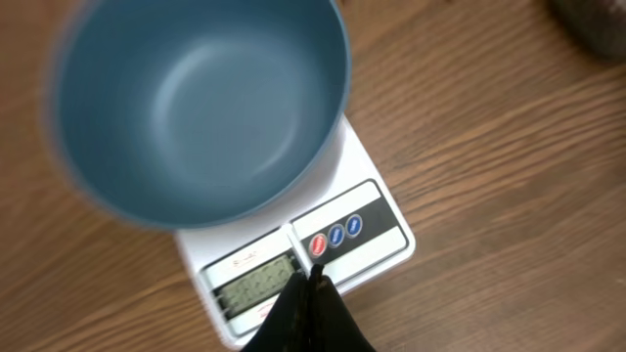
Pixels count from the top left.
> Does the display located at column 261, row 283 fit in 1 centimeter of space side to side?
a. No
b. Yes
a
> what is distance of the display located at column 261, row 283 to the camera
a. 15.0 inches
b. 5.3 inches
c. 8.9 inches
c
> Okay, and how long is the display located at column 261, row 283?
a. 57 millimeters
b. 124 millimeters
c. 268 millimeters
a
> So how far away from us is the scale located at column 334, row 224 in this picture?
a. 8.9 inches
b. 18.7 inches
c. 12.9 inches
a
